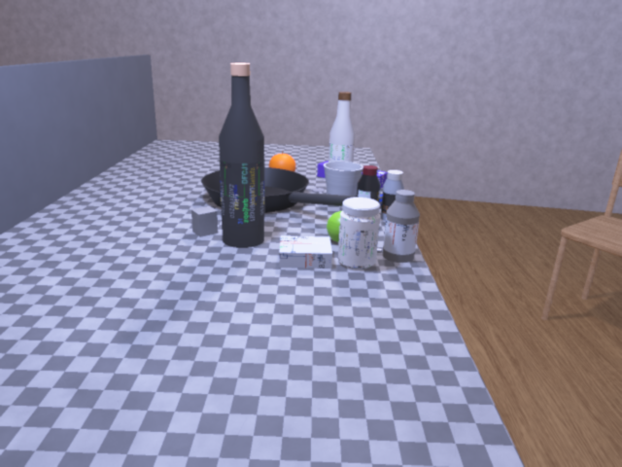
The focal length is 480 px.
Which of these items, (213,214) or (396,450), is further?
(213,214)

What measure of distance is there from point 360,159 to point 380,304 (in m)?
0.898

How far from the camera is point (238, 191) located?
797 mm

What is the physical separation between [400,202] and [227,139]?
0.974 ft

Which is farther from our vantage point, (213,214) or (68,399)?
(213,214)

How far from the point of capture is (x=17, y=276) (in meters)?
0.710

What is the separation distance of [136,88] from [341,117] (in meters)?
0.723

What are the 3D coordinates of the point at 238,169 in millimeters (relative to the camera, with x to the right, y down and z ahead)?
(-118, -104, 783)

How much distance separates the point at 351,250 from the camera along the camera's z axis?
758 millimetres

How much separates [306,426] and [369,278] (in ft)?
1.067

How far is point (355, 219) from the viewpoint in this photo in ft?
2.426

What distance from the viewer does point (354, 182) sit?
1.060m

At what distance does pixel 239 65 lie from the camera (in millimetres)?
745

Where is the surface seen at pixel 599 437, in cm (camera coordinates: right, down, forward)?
(97.7, 69.0, 162.9)

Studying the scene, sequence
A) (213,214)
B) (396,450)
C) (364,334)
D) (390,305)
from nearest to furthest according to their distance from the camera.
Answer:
(396,450) < (364,334) < (390,305) < (213,214)

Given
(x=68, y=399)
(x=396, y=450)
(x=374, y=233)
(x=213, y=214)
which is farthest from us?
(x=213, y=214)

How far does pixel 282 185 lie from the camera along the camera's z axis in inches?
45.81

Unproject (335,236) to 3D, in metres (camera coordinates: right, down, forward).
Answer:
(0.044, 0.006, 0.851)

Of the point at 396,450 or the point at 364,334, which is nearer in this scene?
the point at 396,450

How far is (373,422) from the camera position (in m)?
0.463

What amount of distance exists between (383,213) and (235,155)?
0.355 m

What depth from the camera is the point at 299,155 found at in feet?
5.008

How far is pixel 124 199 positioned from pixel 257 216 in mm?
392
